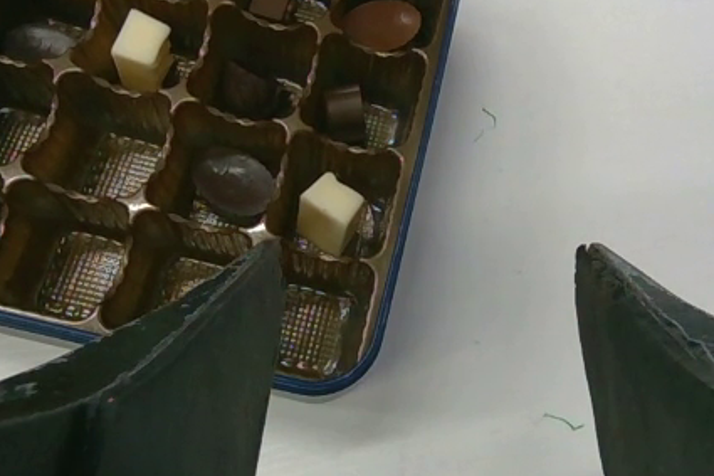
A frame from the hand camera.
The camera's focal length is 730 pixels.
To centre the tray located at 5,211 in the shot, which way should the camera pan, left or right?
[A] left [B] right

A

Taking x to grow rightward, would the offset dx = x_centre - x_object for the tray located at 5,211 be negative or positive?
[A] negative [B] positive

B

